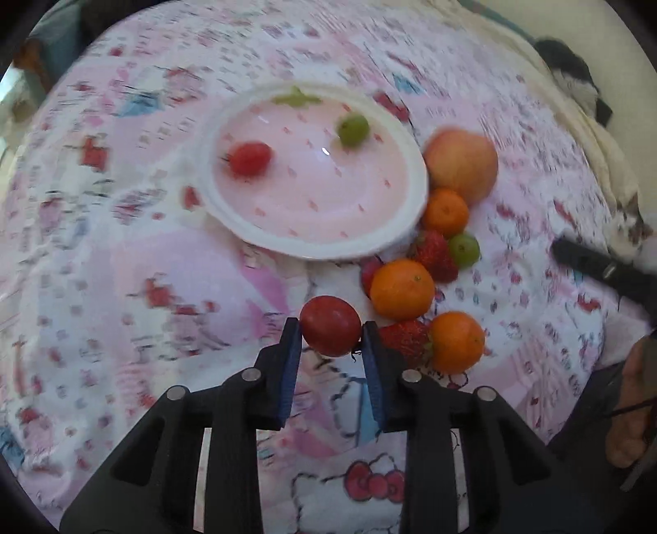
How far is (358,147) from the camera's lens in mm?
227

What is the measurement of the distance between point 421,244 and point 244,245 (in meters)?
0.124

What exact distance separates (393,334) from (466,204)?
0.477ft

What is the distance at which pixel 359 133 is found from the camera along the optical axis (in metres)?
0.208

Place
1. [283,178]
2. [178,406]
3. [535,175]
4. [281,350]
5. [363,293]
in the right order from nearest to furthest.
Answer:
[178,406] → [281,350] → [363,293] → [283,178] → [535,175]

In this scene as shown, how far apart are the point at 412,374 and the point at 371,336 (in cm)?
2.9

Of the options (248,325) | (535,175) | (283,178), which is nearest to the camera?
(248,325)

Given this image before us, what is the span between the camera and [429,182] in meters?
0.210

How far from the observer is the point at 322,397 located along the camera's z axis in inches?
5.13

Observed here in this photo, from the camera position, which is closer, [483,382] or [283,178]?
[483,382]

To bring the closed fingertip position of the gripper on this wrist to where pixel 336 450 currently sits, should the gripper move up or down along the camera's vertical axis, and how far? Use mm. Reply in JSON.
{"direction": "down", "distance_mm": 73}

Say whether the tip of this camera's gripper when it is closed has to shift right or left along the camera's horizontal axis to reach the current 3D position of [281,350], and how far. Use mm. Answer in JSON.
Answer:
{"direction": "left", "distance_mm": 18}

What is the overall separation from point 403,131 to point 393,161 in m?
0.036

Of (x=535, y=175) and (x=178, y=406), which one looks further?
(x=535, y=175)

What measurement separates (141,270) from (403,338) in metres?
0.170

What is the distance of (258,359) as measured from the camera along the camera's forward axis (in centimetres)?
8.7

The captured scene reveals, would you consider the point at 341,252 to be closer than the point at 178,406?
No

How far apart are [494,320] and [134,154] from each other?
1.161 ft

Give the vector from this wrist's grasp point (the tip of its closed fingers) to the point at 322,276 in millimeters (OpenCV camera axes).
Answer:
(-5, -26, 41)

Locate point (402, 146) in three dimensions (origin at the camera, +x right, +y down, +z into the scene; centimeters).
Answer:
(7.0, -11.2, 21.9)

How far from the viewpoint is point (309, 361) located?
144 millimetres

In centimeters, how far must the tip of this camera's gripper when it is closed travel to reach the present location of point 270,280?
5.3

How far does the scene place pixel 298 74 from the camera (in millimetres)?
232

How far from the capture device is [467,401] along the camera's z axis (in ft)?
0.215

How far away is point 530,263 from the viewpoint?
0.206m

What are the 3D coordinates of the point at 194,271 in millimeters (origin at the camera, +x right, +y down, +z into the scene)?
(-85, 5, 142)

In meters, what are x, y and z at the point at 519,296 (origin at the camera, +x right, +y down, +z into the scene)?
(0.180, 0.032, 0.190)
